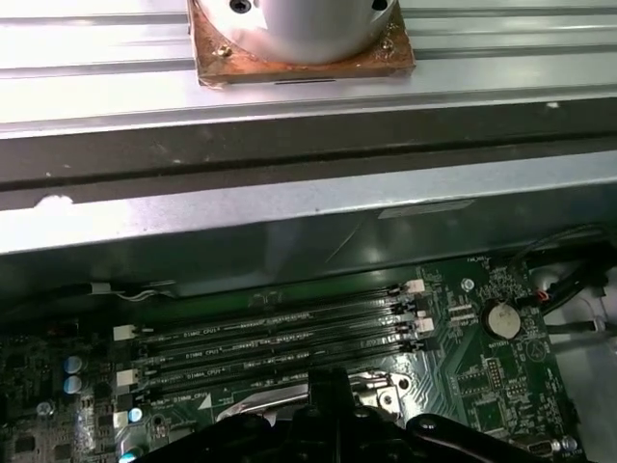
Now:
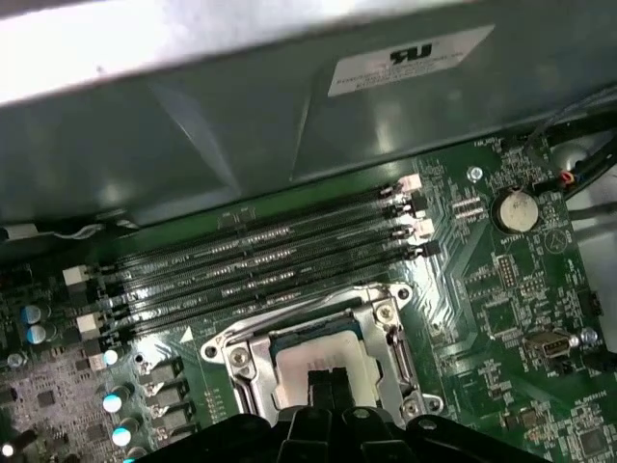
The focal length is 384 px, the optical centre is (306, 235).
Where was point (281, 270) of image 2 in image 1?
[299, 350]
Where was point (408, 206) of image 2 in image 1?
[412, 306]
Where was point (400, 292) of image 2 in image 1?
[401, 382]
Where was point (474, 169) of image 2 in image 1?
[467, 280]
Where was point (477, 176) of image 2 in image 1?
[470, 286]
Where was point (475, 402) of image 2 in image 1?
out of view
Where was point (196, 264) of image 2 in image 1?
[225, 336]
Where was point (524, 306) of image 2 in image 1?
[510, 407]
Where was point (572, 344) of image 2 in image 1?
[554, 448]
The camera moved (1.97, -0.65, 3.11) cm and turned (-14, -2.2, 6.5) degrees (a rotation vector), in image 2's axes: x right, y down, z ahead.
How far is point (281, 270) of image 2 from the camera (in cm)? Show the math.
Same point in image 1: (299, 350)
Lens distortion: small
Corrected for the turn = (299, 350) rotated by (14, 2.2, -6.5) degrees = (321, 252)
Shift in x = 321 - 281 = 40 px
Pixels from centre = 321 - 306 = 15 px
Depth = (focal length * move right - pixels from centre * move ahead) / shift = (384 * 1.97 - 15 * 3.11) / 40 = (756.48 - 46.65) / 40 = 709.83 / 40 = 17.7 cm
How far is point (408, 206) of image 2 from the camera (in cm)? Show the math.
Same point in image 1: (412, 306)
Lens distortion: small
Corrected for the turn = (412, 306) rotated by (14, 2.2, -6.5) degrees = (429, 199)
Shift in x = 429 - 408 = 21 px
Pixels from centre = 429 - 306 = 123 px
Depth = (focal length * move right - pixels from centre * move ahead) / shift = (384 * 1.97 - 123 * 3.11) / 21 = (756.48 - 382.53) / 21 = 373.95 / 21 = 17.8 cm
